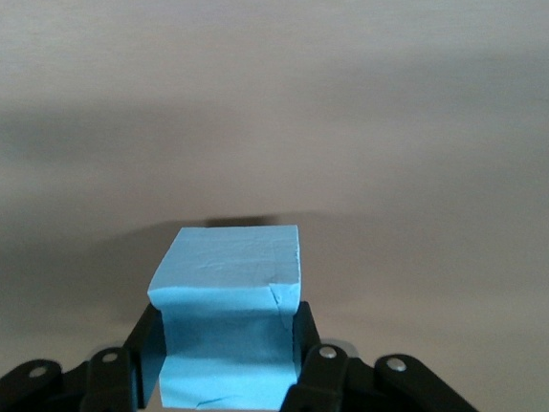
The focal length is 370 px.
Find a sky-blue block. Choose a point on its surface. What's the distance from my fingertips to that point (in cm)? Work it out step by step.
Where the fingertips would meet: at (228, 318), depth ≈ 16.4 cm
Sky-blue block: at (226, 287), depth ≈ 14.3 cm
Ahead = object depth - fingertip depth = 14.3 - 16.4 = -2.1 cm
Right of the fingertips ≈ 0.0 cm
Down from the fingertips ≈ -2.0 cm
Total distance = √(ahead² + right² + down²) = √((-2.1)² + 0.0² + (-2.0)²) = 2.9 cm
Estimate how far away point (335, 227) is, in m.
0.221
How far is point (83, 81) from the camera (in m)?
0.191
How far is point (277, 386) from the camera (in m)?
0.153
